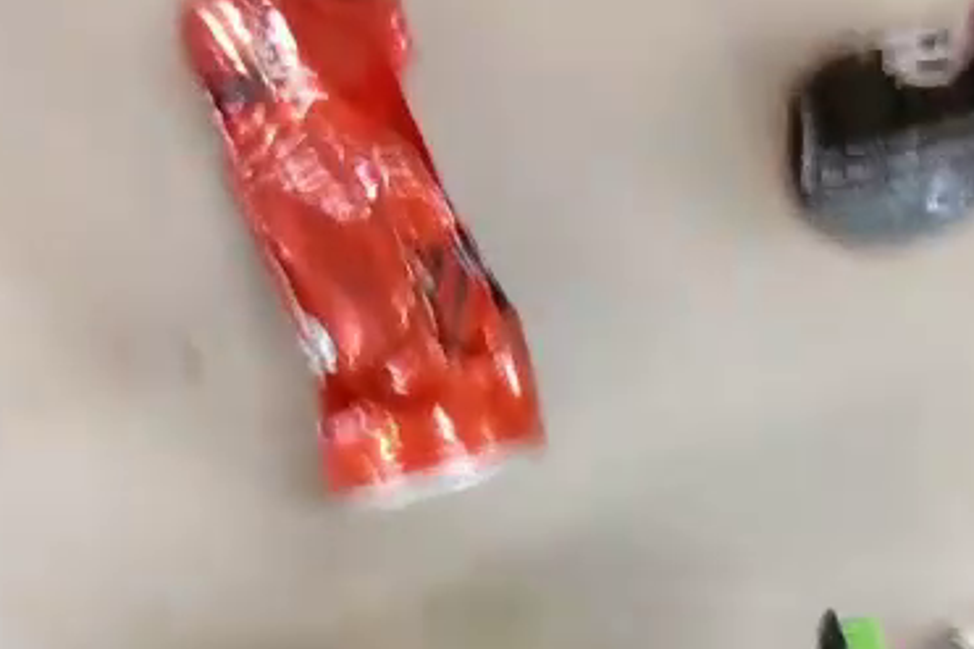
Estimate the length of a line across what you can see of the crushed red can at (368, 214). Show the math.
Actual size ≈ 4.1 cm
Opposite edges: (264, 249), (441, 191)
Size in pixels = √((441 - 264)² + (249 - 191)²) = 186 px
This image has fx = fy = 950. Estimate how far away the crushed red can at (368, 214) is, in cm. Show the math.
Depth = focal length · actual size / size in pixels = 950 · 4.1 / 186 = 20.9 cm
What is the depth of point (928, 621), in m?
0.260
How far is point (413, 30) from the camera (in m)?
0.235
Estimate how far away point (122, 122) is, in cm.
22.4
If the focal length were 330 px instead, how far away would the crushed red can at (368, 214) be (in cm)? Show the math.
Depth = focal length · actual size / size in pixels = 330 · 4.1 / 186 = 7.3 cm
